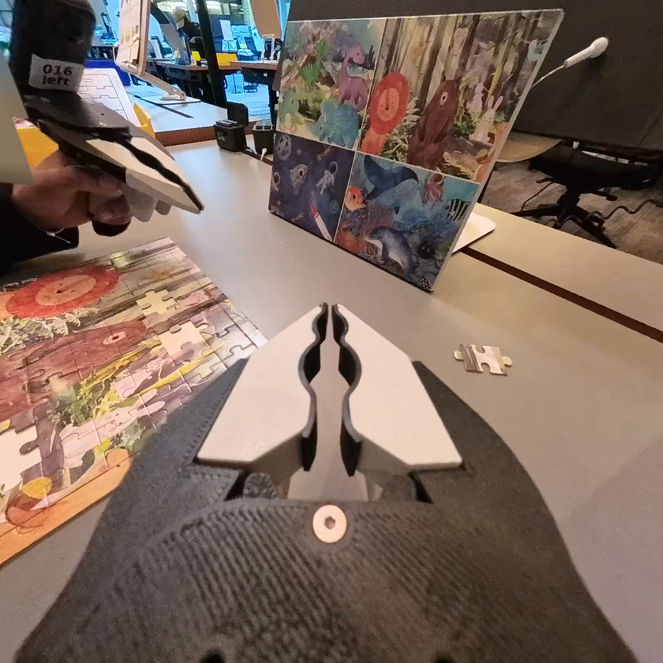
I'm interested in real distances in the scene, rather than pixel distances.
Any idea how far point (x=535, y=163) is from point (x=489, y=57)? Answer in a sentence.
I get 193.1 centimeters.
Which lies at a shorter distance from the camera: point (x=276, y=192) or point (x=163, y=78)? Answer in a sentence.
Point (x=276, y=192) is closest.
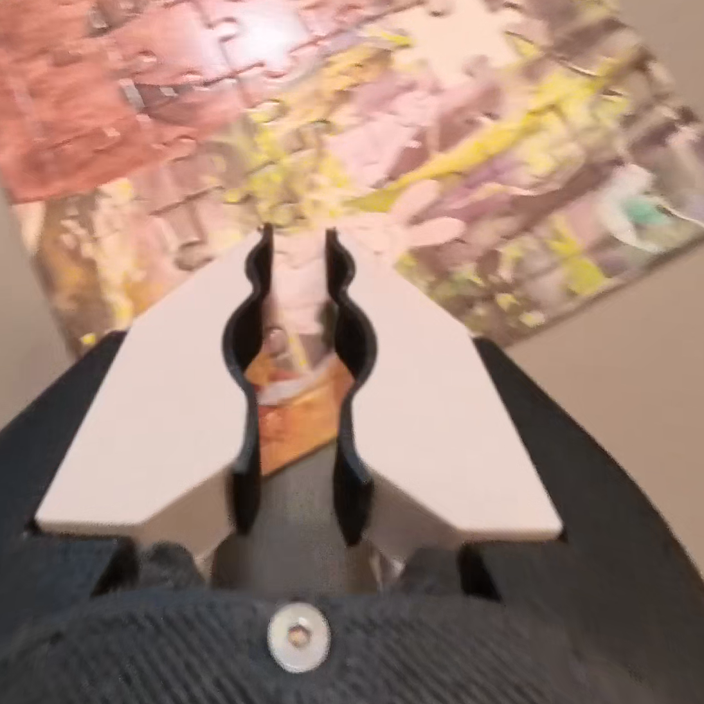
Any idea how far point (x=359, y=434) is from point (x=280, y=551)? Answer in a sentence.
I get 8.1 centimeters.
Which lies at a shorter distance from the camera: point (x=359, y=434) or point (x=40, y=267)? Answer in a sentence.
Point (x=359, y=434) is closest.
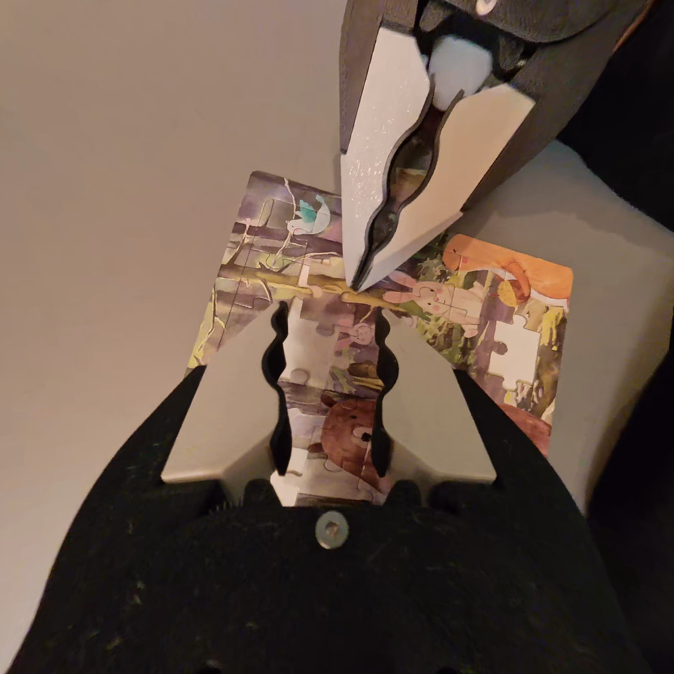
Any idea how far point (x=212, y=228) is from point (x=482, y=123)? Answer in a sentence.
I get 14.1 centimeters.
Which lies at a shorter distance from the camera: point (x=139, y=567) or point (x=295, y=175)? Answer in a sentence.
Point (x=139, y=567) is closest.
